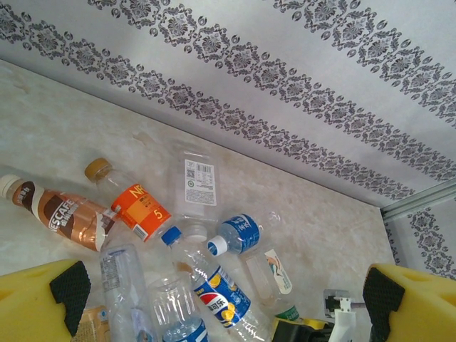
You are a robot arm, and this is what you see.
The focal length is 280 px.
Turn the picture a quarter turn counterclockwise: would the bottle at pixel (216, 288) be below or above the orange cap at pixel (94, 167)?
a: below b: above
b
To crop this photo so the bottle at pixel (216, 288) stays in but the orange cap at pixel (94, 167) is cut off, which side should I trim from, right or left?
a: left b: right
a
